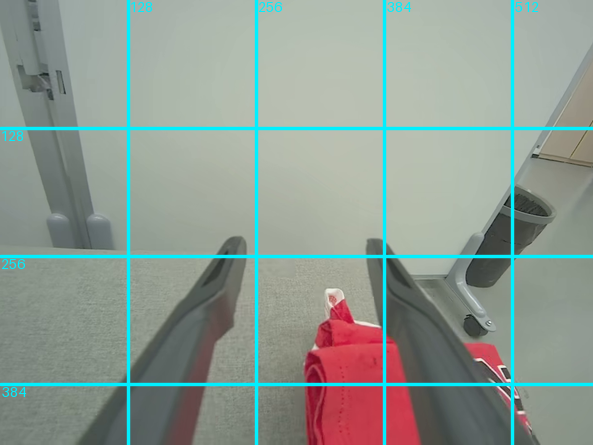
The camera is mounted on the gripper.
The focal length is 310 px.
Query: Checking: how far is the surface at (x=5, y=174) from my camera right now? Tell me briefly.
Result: Somewhere near 517mm.
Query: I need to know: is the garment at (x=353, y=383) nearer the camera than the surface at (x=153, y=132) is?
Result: yep
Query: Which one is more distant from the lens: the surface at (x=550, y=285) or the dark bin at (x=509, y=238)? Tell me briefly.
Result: the surface at (x=550, y=285)
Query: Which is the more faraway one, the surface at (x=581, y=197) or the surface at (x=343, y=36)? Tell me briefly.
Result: the surface at (x=581, y=197)
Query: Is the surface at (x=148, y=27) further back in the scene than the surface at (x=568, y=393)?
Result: nope
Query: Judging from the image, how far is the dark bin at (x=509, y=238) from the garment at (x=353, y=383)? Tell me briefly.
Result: About 929mm.
